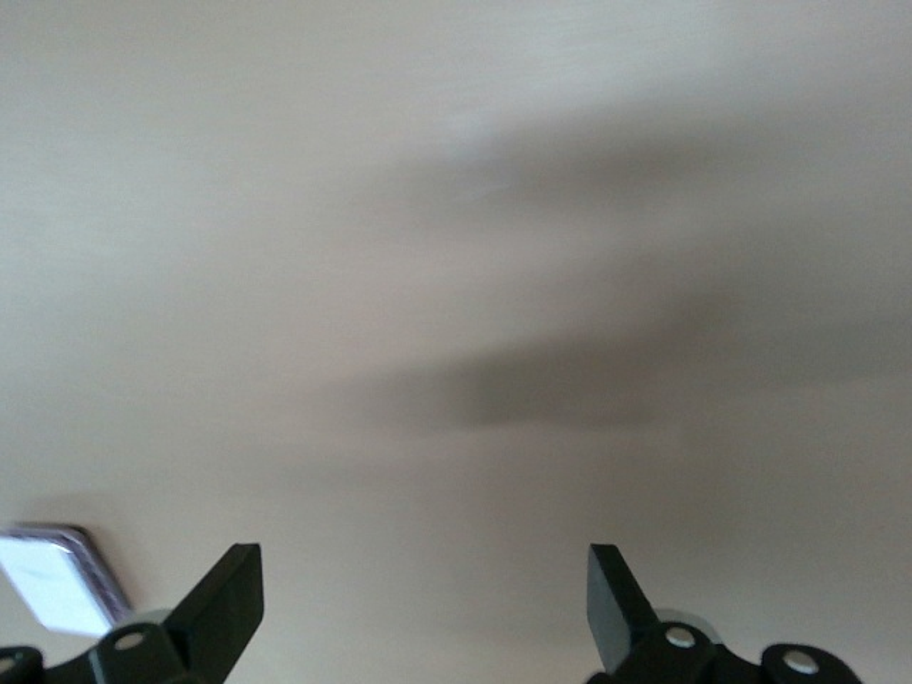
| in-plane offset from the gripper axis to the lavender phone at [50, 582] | left: 27.3 cm; down: 11.7 cm |
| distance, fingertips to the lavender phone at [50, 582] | 36.0 cm |
